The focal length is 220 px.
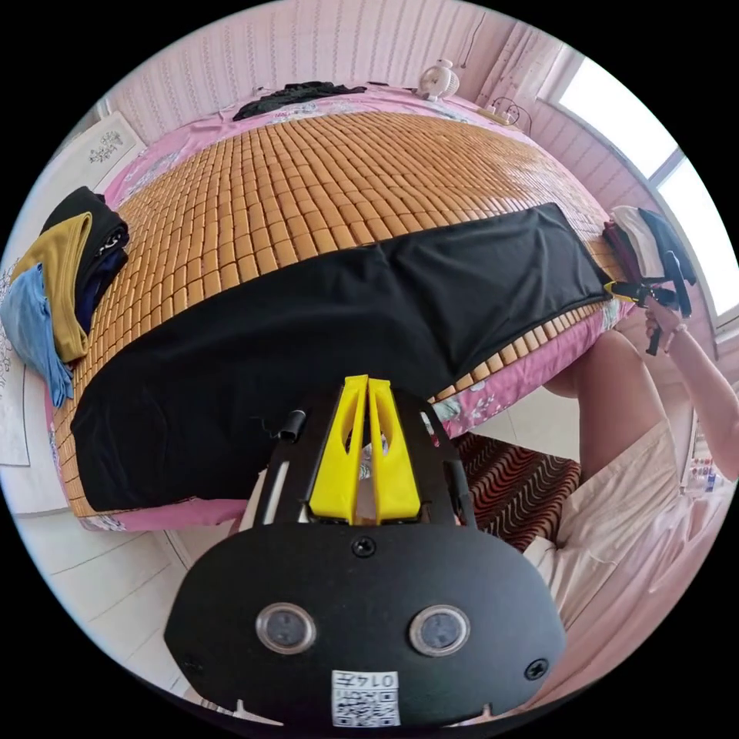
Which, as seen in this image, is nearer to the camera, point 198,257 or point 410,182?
point 198,257

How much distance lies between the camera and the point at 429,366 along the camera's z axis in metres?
0.240

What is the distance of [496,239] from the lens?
29.7 cm

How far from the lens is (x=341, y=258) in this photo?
0.247 metres

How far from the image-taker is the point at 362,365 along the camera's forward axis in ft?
0.753

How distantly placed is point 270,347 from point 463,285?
0.840ft

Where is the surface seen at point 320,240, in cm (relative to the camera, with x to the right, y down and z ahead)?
(-7.2, -18.8, 26.1)

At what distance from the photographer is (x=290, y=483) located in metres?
0.066

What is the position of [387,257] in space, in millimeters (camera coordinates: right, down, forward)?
(20, -154, 257)

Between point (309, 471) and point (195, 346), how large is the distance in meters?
0.246

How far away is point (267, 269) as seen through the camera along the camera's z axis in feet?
0.814

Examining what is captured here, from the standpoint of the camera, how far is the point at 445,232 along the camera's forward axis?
0.934 ft

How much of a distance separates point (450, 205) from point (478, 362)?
0.994 feet

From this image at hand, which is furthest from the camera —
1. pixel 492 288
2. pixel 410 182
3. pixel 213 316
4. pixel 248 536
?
pixel 410 182

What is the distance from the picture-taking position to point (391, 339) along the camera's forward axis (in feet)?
0.783

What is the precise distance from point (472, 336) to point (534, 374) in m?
0.141

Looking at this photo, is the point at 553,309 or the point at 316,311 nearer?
the point at 316,311

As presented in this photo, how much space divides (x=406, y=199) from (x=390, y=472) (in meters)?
0.412

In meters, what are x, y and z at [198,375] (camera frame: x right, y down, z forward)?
(-0.201, -0.002, 0.205)

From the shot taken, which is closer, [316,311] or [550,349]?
[316,311]

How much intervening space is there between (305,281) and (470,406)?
254 mm

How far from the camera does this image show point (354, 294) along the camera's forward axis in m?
0.239

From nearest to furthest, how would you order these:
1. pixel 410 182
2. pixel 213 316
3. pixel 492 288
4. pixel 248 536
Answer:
pixel 248 536 < pixel 213 316 < pixel 492 288 < pixel 410 182
